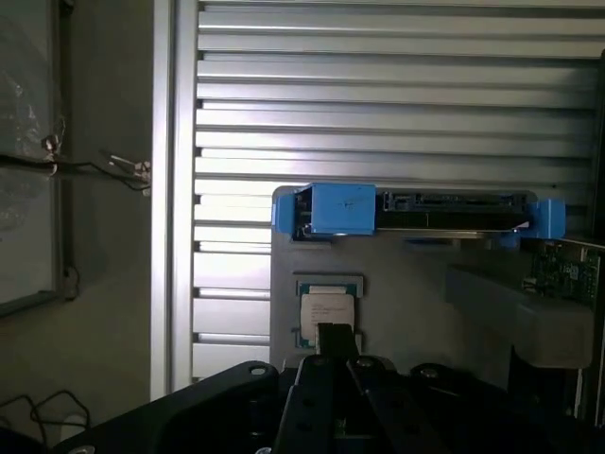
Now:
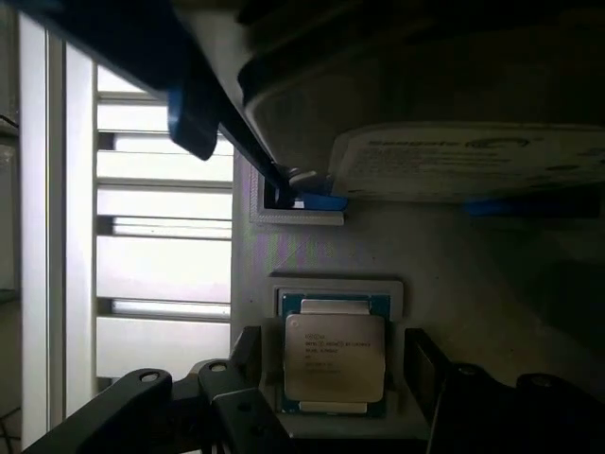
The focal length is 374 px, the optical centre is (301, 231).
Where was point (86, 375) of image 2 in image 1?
[186, 331]
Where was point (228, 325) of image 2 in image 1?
[268, 302]
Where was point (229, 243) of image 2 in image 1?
[269, 256]
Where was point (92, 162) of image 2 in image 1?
[190, 210]
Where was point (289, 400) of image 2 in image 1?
[303, 340]
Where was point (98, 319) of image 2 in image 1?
[194, 299]
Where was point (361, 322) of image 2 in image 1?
[341, 297]
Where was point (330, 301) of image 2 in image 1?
[325, 287]
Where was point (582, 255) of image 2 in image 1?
[461, 262]
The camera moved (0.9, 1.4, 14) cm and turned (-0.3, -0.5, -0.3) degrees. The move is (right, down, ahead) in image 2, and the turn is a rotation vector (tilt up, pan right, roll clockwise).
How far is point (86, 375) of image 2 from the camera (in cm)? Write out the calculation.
Match in image 1: (186, 331)
Lens distortion: small
With the camera's turn undone = (186, 331) rotated by (0.3, 0.5, 0.3) degrees = (189, 328)
Disparity in x = 189 - 86 = 103 px
Pixels from centre = 189 - 301 = -112 px
Depth = (focal length * move right - pixels from centre * move ahead) / disparity = (374 * 0.9 - (-112) * 14) / 103 = (336.6 - (-1568)) / 103 = 1904.6 / 103 = 18.5 cm
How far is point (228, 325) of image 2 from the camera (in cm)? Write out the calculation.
Match in image 1: (268, 302)
Lens distortion: small
With the camera's turn undone = (268, 302) rotated by (0.3, 0.5, 0.3) degrees = (271, 300)
Disparity in x = 271 - 228 = 43 px
Pixels from centre = 271 - 301 = -30 px
Depth = (focal length * move right - pixels from centre * move ahead) / disparity = (374 * 0.9 - (-30) * 14) / 43 = (336.6 - (-420)) / 43 = 756.6 / 43 = 17.6 cm
